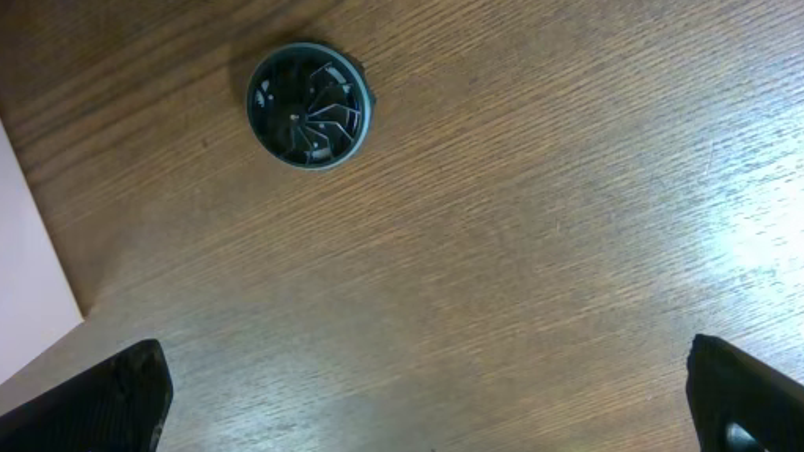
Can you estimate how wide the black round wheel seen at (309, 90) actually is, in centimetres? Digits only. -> 5.2
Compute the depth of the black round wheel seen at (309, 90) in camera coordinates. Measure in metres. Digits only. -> 0.207
